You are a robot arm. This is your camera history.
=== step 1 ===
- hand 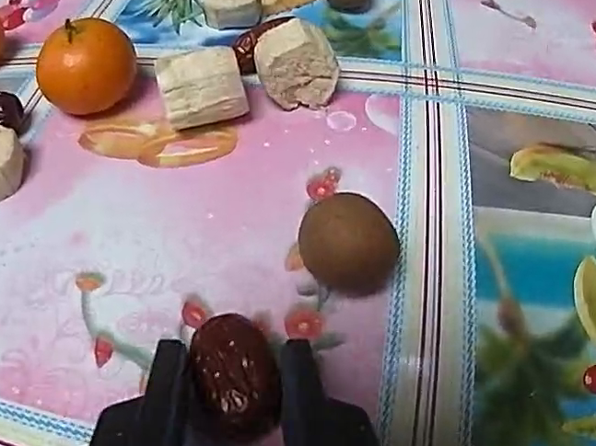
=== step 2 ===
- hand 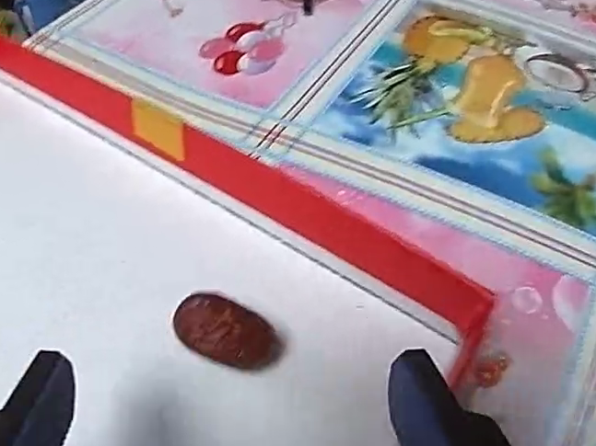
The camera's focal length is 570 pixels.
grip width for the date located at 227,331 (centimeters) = 1.8
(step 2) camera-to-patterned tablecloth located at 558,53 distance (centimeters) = 24.4
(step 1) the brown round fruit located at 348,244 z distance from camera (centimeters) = 12.9
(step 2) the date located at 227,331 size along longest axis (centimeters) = 3.3
